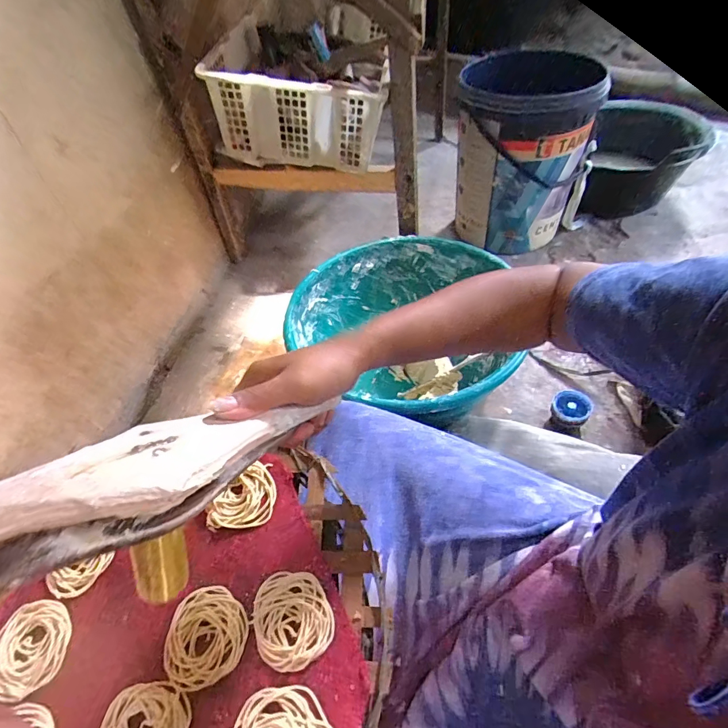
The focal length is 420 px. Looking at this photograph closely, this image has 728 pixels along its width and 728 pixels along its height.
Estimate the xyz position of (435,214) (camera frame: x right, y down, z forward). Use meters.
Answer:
(0.210, -0.443, 1.252)

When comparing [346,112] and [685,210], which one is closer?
[346,112]

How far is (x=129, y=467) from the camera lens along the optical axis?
0.776 feet

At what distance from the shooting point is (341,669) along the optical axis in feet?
1.099

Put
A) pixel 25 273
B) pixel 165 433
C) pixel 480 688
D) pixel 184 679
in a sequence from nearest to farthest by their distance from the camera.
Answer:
1. pixel 165 433
2. pixel 184 679
3. pixel 480 688
4. pixel 25 273

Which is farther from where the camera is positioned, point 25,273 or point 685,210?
point 685,210

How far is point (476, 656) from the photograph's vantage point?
0.404 metres

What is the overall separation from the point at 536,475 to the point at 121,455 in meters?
0.476

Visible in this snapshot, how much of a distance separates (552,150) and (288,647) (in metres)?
1.008

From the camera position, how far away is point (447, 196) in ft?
4.229

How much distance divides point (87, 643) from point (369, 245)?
2.496ft

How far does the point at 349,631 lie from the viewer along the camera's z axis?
0.352 metres

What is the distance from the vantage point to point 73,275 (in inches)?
27.46

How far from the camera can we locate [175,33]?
2.518 feet

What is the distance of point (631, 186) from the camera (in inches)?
43.30

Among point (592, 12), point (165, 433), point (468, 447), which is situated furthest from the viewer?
point (592, 12)

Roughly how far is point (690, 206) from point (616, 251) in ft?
0.892

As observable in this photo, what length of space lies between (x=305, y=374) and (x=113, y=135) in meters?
0.697

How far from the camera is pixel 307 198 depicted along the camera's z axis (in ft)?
4.319

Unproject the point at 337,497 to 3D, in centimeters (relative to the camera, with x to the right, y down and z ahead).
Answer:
(-2.7, 13.4, 42.7)

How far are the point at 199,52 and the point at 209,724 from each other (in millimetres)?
1004

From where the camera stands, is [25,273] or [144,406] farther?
[144,406]

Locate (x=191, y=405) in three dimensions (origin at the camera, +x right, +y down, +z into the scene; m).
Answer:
(-0.352, 0.084, 0.861)
